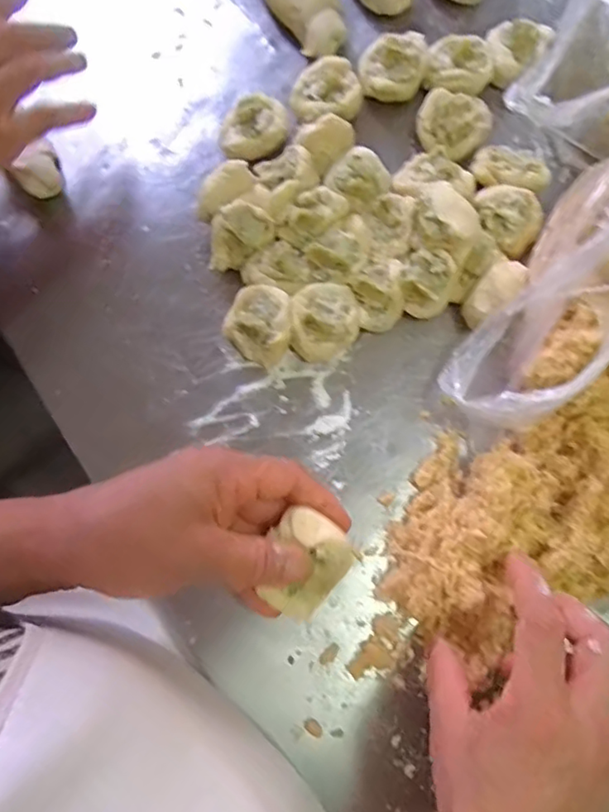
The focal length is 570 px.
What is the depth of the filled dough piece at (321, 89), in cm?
42.2
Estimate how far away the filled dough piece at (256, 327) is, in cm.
38.6
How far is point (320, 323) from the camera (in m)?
0.373
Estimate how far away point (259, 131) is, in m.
0.398
